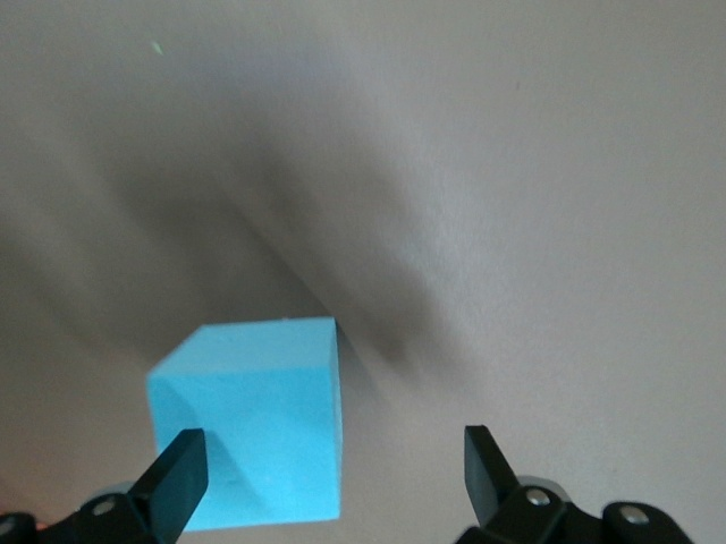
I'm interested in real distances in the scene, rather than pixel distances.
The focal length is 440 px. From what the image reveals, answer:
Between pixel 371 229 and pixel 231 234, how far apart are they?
61 mm

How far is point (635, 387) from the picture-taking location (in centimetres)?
21.2

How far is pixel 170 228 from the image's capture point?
189mm

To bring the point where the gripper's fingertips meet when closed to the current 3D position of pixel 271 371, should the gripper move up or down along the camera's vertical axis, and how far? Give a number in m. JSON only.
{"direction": "up", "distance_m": 0.028}

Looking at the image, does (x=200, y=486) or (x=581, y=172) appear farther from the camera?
(x=581, y=172)

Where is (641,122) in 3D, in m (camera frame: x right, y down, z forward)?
(0.120, -0.066, 0.189)

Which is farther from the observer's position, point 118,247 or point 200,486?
point 118,247

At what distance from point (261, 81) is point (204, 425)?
134 millimetres

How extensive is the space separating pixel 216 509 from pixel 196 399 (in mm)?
40

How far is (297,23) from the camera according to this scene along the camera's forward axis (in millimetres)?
176

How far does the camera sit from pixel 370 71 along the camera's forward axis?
180 mm

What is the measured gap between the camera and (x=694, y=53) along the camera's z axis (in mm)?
185

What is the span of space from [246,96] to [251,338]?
0.10 meters

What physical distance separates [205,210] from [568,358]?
18.0cm

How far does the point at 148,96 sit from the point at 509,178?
0.511 feet

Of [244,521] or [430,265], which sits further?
[430,265]

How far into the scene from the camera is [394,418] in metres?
0.21

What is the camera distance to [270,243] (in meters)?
0.19

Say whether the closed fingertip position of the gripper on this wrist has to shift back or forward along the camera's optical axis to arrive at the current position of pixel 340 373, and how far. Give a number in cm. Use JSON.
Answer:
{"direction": "forward", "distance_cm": 4.0}

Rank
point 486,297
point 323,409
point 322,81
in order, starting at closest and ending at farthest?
point 323,409
point 322,81
point 486,297

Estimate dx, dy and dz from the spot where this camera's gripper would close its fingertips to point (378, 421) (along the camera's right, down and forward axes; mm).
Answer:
(17, 11, 46)

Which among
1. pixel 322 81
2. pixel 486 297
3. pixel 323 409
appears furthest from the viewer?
pixel 486 297

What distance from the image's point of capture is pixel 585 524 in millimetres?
101

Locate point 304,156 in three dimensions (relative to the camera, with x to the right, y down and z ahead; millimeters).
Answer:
(-26, -50, 186)

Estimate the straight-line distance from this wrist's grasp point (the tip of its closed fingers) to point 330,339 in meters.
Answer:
0.04

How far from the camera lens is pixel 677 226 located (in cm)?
19.8

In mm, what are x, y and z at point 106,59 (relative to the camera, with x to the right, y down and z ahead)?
(-105, -87, 175)
